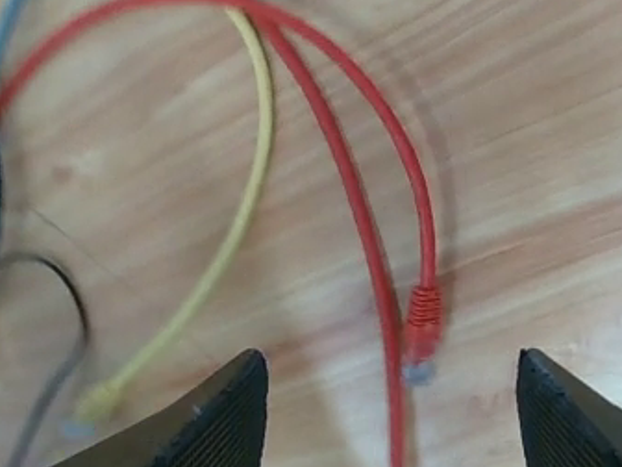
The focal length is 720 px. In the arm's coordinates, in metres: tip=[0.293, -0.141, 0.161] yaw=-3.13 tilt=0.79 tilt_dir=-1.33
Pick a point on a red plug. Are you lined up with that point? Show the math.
Red plug: pixel (424, 319)
Where the gripper would land if lowered straight down: (475, 286)
Gap right in the picture ≈ -0.018 m
Gap up in the picture ≈ -0.013 m
Picture right, in the arm's axes = (cos(yaw), sin(yaw)) = (cos(-3.13), sin(-3.13)) = (-1.000, -0.012)
Picture up, in the arm's axes = (-sin(yaw), cos(yaw)) = (0.012, -1.000)
Move = gap right × picture right + gap up × picture up = -0.018 × (-1.000, -0.012) + (-0.013) × (0.012, -1.000) = (0.018, 0.013) m
New position = tip + move = (0.293, -0.141) + (0.018, 0.013) = (0.311, -0.128) m
Length of the move = √(0.018² + 0.013²) = 0.022 m
Lined up (within 0.02 m)? 0.022 ≥ 0.02, so no
